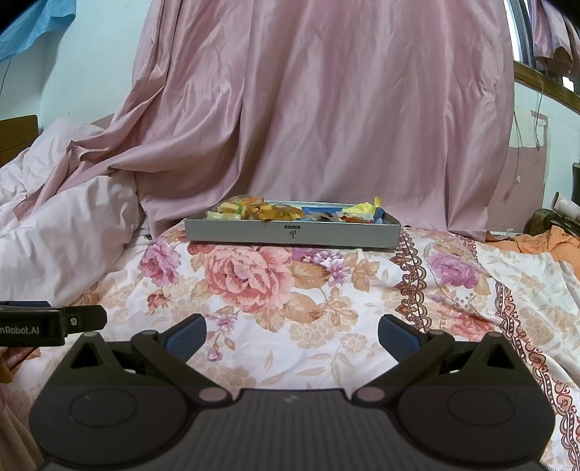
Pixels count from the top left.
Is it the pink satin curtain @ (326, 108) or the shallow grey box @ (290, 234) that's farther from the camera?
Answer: the pink satin curtain
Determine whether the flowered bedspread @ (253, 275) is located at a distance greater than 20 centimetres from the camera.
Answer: yes
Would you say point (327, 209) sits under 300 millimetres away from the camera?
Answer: no
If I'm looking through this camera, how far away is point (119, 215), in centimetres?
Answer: around 45.9 centimetres
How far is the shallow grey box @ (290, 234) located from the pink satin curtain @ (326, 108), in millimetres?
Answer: around 385 millimetres
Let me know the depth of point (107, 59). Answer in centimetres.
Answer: around 64.3 centimetres
